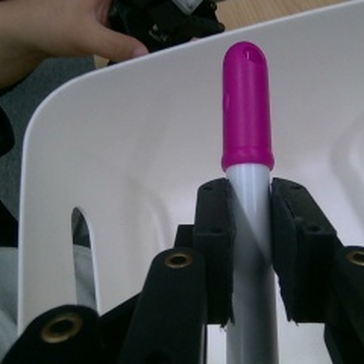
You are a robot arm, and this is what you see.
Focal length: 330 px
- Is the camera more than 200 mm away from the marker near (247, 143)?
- nope
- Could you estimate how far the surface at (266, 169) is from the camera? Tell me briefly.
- The camera sees the surface at (266, 169) at a depth of 101 mm.
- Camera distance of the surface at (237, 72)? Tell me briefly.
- The surface at (237, 72) lies at roughly 113 mm from the camera.
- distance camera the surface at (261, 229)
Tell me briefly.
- The range from the camera to the surface at (261, 229) is 93 mm.
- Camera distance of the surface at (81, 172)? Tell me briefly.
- The surface at (81, 172) sits 196 mm from the camera.
